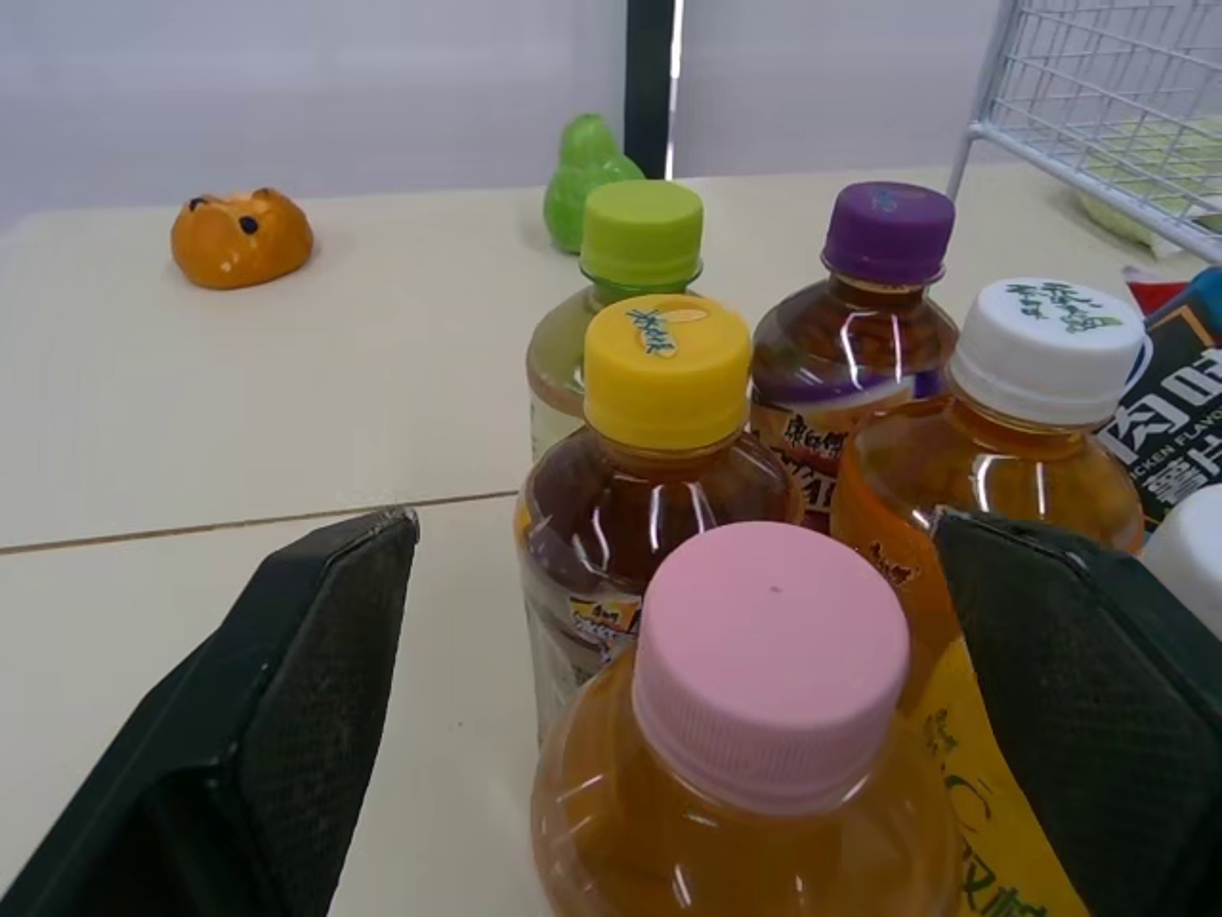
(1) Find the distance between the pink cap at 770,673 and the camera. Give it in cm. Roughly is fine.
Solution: 8 cm
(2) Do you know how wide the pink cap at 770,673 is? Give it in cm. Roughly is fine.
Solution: 3 cm
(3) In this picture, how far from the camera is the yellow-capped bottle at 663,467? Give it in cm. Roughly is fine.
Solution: 14 cm
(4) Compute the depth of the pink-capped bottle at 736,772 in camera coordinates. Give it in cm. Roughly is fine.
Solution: 8 cm
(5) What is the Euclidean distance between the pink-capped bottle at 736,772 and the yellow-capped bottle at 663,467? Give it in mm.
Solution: 66 mm
